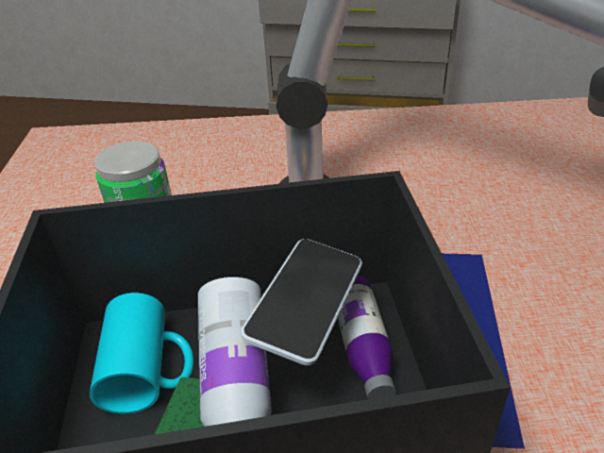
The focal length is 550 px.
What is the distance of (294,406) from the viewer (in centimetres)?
58.5

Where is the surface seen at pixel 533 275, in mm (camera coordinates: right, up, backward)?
(312, -65, -726)

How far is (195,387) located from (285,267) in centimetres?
15.2

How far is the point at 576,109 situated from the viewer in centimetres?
109.4

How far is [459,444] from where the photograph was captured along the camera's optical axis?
0.43 meters

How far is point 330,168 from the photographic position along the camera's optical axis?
958 millimetres

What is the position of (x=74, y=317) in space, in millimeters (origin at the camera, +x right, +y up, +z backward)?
(-264, -106, -657)

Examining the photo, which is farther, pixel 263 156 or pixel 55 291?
pixel 263 156

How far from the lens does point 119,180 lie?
0.69 metres

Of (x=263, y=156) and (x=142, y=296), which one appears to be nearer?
(x=142, y=296)

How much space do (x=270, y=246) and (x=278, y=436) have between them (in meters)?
0.30

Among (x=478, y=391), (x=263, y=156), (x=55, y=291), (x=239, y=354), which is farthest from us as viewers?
(x=263, y=156)

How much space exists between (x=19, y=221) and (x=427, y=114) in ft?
2.48

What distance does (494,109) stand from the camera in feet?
3.65

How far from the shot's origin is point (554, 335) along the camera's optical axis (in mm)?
644

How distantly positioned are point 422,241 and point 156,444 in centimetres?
30.3

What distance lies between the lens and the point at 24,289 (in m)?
0.53

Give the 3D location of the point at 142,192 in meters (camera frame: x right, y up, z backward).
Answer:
(-0.200, 0.042, -0.709)

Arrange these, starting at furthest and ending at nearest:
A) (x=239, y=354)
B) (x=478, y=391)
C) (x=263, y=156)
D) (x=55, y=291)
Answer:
1. (x=263, y=156)
2. (x=55, y=291)
3. (x=239, y=354)
4. (x=478, y=391)

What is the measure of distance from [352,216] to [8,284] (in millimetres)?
358

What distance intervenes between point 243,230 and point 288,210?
58 millimetres

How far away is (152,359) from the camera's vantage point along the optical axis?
58.3 centimetres

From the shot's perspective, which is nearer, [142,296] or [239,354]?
[239,354]
